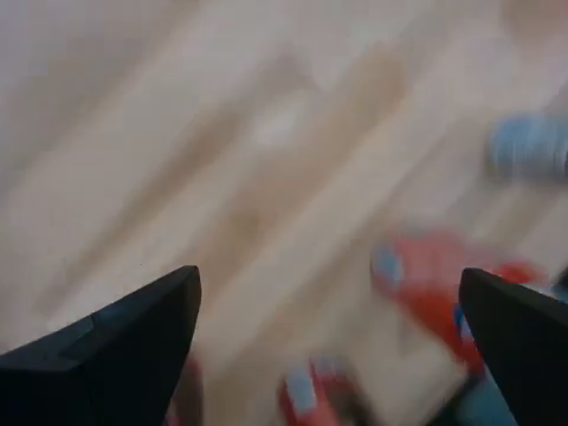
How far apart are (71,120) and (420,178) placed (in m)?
0.240

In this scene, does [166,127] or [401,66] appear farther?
[401,66]

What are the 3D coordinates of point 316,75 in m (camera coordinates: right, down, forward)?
(0.022, -0.092, 0.255)

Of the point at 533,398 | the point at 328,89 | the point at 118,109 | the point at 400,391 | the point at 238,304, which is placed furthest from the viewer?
the point at 400,391

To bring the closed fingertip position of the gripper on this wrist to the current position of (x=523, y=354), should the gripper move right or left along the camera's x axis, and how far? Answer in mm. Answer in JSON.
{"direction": "right", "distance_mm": 37}

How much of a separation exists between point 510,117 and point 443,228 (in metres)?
0.101

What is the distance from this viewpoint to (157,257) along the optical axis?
258 mm

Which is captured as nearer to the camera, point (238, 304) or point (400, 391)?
point (238, 304)

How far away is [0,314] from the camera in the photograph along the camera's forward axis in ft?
0.794

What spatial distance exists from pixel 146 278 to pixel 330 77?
183 millimetres

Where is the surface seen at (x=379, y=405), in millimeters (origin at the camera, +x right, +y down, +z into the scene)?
(85, 171, 335)

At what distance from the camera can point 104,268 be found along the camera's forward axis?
0.251m

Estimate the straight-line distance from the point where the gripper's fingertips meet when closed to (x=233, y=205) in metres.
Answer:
0.162

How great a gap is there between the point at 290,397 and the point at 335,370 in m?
0.043

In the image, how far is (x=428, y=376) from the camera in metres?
0.341

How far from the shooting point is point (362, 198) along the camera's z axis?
284 millimetres

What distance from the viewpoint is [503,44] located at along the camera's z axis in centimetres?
28.2

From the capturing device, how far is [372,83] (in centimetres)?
26.5

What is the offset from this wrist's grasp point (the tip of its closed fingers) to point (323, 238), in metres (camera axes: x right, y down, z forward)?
(0.016, -0.001, 0.175)

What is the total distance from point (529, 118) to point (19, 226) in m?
0.367

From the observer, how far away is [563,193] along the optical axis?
33.0 cm

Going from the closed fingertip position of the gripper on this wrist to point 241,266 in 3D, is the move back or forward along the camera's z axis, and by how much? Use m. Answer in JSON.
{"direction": "forward", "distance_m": 0.165}

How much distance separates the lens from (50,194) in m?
0.233

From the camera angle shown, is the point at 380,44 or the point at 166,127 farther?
the point at 380,44

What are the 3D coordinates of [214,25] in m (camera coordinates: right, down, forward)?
(-0.042, -0.114, 0.233)

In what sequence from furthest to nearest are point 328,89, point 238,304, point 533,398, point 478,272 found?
1. point 238,304
2. point 328,89
3. point 478,272
4. point 533,398

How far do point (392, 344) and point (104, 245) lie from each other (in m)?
0.238
